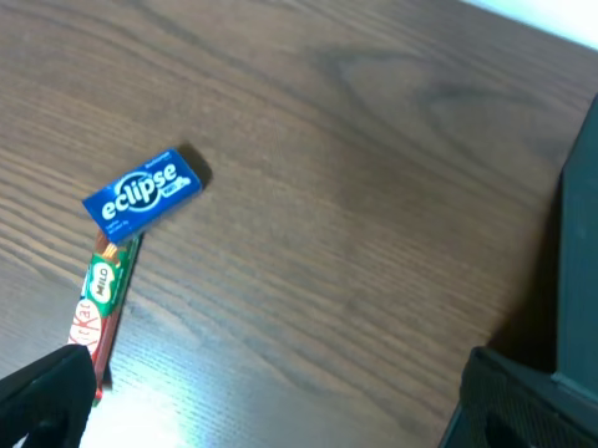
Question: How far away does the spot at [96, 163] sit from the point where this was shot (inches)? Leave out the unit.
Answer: 12.6

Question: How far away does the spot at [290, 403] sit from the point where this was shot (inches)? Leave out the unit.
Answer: 11.9

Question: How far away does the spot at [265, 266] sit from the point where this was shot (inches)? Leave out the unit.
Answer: 12.4

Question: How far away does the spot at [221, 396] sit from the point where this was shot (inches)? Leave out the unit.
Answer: 11.8

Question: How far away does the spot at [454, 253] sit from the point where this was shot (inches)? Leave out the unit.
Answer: 12.9

